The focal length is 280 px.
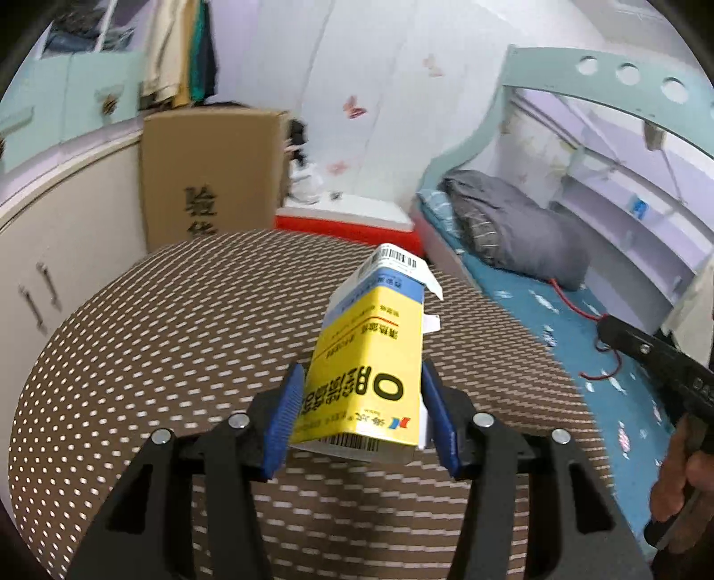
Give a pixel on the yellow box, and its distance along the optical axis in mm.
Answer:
(371, 362), 88 mm

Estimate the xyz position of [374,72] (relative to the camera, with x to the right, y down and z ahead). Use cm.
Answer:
(7.9, -115.1, 104.9)

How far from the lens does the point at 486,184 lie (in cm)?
131.6

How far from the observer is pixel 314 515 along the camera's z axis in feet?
0.382

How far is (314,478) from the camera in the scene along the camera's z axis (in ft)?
0.442

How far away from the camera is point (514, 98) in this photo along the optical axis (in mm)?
1129

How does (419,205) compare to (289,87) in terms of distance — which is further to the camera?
(419,205)

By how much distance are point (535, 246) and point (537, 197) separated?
909 millimetres

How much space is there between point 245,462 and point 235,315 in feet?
0.585

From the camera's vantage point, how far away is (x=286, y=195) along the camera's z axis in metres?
1.207

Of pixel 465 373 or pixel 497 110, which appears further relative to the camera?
pixel 497 110

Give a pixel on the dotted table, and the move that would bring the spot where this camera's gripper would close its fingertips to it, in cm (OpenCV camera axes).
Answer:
(170, 339), offset (-14.8, -0.2, 4.7)

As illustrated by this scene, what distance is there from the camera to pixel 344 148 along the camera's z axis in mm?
1317

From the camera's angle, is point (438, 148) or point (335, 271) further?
point (438, 148)

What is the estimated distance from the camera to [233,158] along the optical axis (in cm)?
63.7

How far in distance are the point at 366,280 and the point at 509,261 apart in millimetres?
1180

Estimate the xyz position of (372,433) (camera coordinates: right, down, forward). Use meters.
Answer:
(0.004, 0.039, 0.072)

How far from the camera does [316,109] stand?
1.145m

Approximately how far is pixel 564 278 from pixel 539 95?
116.7 centimetres
